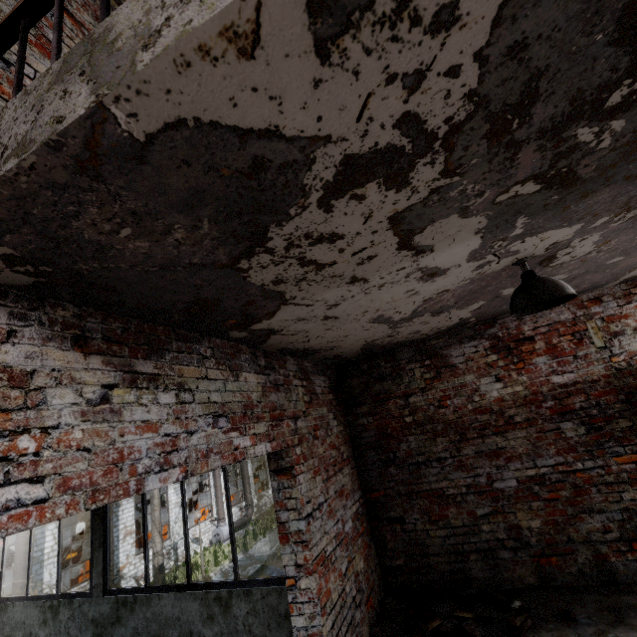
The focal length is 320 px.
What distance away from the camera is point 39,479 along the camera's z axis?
4.34 feet

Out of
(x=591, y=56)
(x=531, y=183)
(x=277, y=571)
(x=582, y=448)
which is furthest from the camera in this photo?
(x=277, y=571)

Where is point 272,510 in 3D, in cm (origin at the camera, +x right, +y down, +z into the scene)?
(-475, 1964, 3266)

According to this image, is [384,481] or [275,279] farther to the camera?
[384,481]

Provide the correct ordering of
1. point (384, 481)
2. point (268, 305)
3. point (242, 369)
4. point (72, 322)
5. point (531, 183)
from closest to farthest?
point (531, 183)
point (72, 322)
point (268, 305)
point (242, 369)
point (384, 481)

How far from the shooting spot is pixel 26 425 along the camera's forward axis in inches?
52.7

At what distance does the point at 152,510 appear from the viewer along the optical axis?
13070mm

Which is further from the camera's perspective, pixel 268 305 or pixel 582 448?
pixel 582 448

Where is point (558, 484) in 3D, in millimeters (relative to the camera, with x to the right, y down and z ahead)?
(2960, 2041, 3922)

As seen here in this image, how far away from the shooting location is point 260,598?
354 cm

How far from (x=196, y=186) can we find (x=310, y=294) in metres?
1.21

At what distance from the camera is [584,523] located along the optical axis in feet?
12.3

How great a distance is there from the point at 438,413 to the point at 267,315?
3.34 m

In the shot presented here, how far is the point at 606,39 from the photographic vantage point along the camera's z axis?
36.5 inches

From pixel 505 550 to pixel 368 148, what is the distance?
501 centimetres

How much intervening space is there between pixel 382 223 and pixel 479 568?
4720 mm

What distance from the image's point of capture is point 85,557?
799 inches

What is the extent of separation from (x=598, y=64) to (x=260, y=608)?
4.96 meters

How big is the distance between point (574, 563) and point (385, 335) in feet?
11.2

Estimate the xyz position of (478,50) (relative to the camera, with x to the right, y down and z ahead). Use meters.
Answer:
(0.44, -0.74, 0.88)

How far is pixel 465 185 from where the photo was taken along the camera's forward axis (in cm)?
144

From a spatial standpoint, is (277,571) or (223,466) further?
(277,571)

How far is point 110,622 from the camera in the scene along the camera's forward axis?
4.21 m
